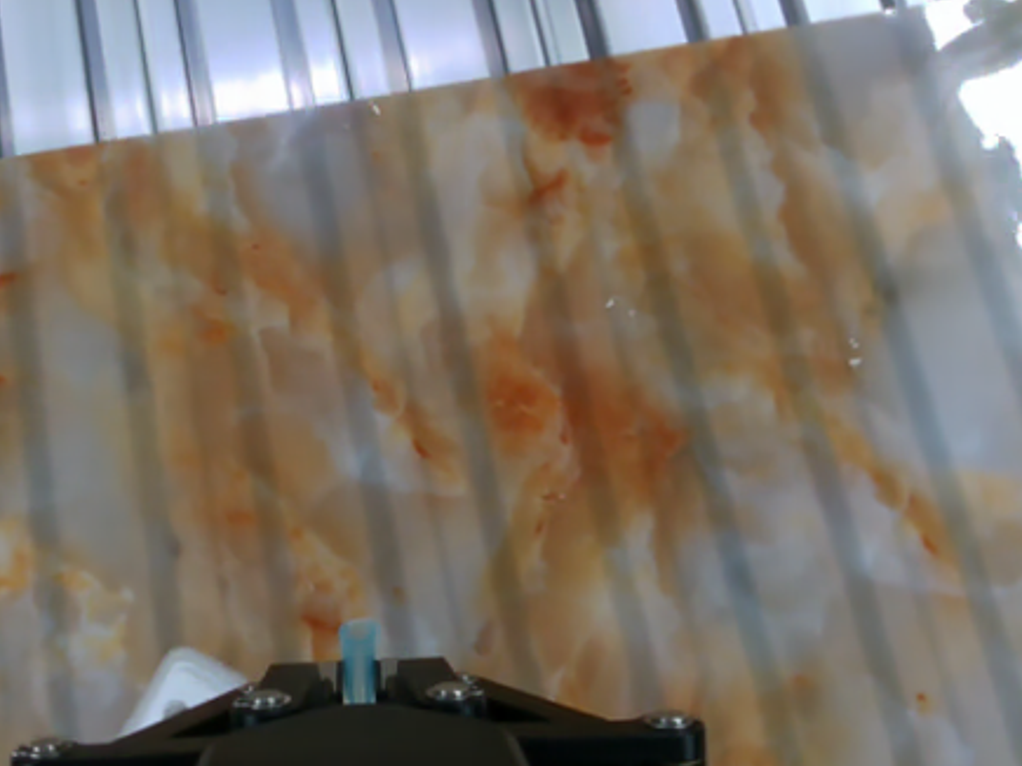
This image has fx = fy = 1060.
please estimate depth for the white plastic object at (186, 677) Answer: Approx. 12 inches.
